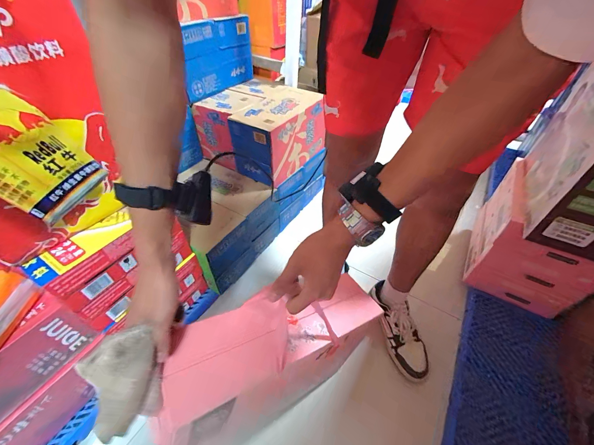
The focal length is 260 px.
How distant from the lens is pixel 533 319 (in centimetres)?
77.7

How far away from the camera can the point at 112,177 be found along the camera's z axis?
0.525 meters

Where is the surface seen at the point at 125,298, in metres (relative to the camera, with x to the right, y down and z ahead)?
(-0.395, 0.175, 0.592)

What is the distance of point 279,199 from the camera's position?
37.53 inches

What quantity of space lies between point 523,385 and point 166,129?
986 millimetres

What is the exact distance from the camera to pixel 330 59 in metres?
0.482

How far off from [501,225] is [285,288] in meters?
0.719

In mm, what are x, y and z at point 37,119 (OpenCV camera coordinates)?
(-398, -158, 395)

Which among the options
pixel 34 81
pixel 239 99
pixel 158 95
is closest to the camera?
pixel 158 95

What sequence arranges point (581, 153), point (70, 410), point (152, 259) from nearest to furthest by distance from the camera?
point (152, 259) < point (581, 153) < point (70, 410)

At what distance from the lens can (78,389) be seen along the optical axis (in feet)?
1.990

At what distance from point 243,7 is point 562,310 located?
1478mm

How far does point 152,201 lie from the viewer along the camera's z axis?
0.300 m

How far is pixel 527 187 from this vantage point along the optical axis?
73.7 centimetres

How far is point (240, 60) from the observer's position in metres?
1.020

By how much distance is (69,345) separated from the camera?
1.831 ft

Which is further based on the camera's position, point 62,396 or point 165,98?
point 62,396

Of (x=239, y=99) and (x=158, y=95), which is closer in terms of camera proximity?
(x=158, y=95)

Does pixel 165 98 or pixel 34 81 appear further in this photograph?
pixel 34 81

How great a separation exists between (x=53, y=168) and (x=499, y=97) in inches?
24.91

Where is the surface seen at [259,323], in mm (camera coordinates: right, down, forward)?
(-64, 175, 448)

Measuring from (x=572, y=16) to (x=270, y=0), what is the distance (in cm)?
110.6

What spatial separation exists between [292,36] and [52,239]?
0.971m
